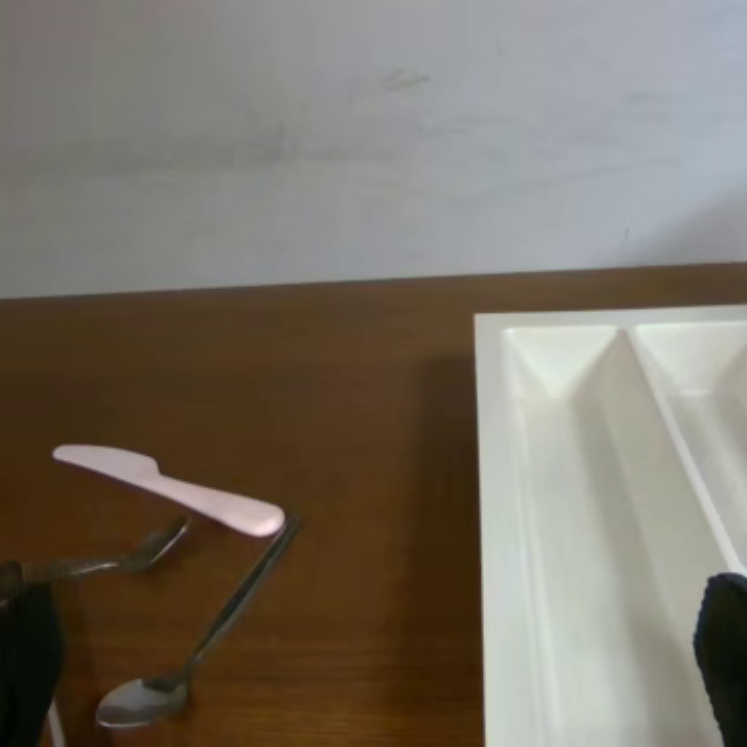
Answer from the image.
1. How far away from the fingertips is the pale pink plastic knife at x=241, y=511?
approximately 282 mm
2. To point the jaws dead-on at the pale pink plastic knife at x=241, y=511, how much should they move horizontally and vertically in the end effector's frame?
left: 77 mm; down: 154 mm
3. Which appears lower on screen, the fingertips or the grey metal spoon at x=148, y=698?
the grey metal spoon at x=148, y=698
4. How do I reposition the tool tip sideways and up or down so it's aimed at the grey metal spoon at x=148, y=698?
left: 94 mm; down: 163 mm
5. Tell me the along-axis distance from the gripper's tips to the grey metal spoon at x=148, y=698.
approximately 113 mm
